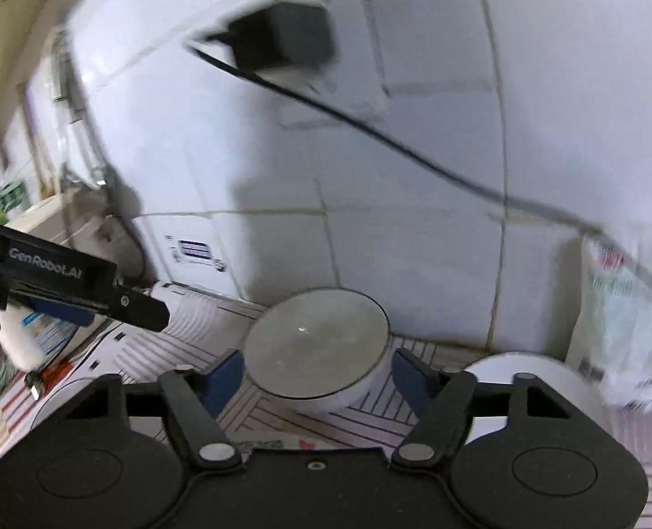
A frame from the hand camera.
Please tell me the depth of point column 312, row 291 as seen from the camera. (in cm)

around 30.8cm

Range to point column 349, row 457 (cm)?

around 5.6cm

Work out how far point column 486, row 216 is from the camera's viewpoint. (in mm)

around 224mm

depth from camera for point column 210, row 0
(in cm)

around 21.0cm

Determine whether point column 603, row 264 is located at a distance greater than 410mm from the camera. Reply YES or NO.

NO

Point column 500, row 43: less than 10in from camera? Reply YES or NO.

YES

